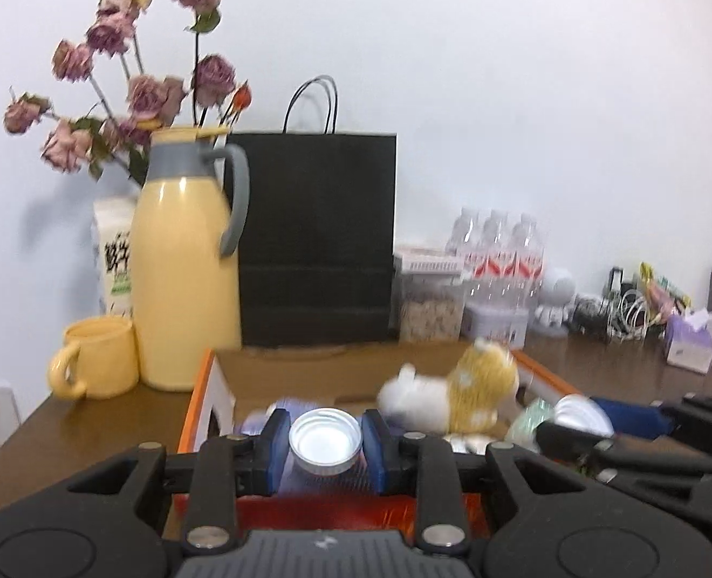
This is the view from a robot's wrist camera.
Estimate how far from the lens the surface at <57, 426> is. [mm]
The distance between the lens and the surface at <57, 426> is 327 mm.
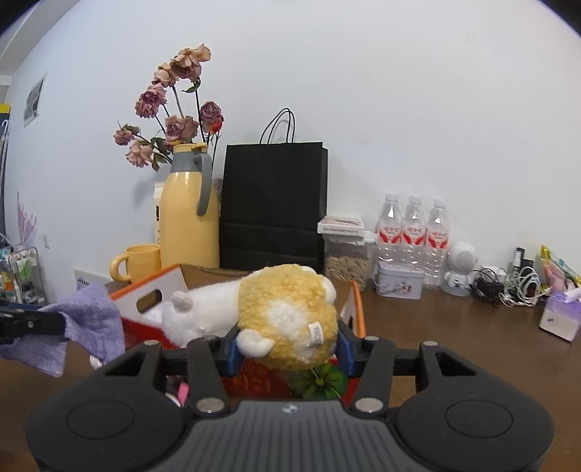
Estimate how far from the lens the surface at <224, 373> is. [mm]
The distance between the lens and the surface at <224, 373> is 92 mm.
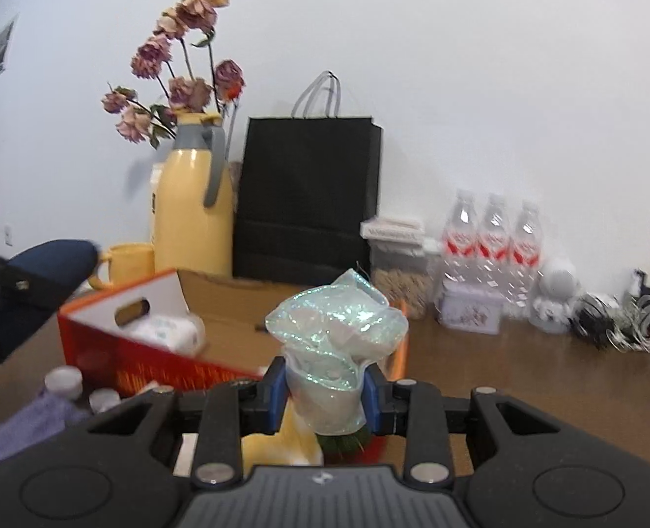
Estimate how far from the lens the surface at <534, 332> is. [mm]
The distance between the lens and the surface at <534, 332> is 558 mm.
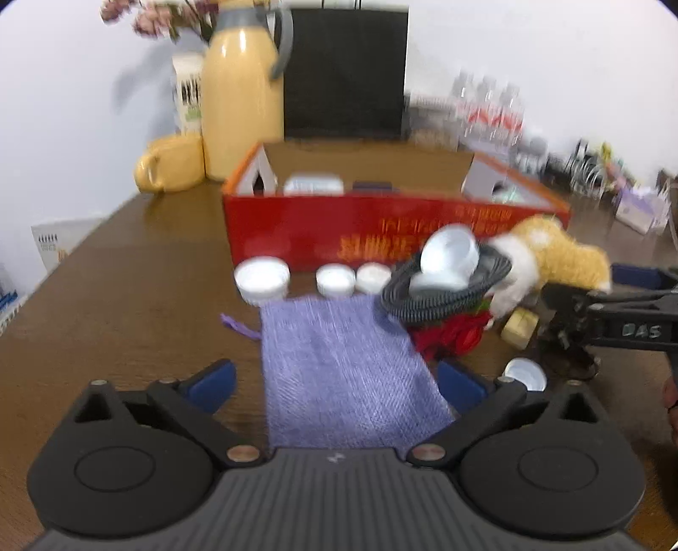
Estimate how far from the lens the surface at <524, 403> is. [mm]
The distance between the lens and the surface at <524, 403> is 80 mm.
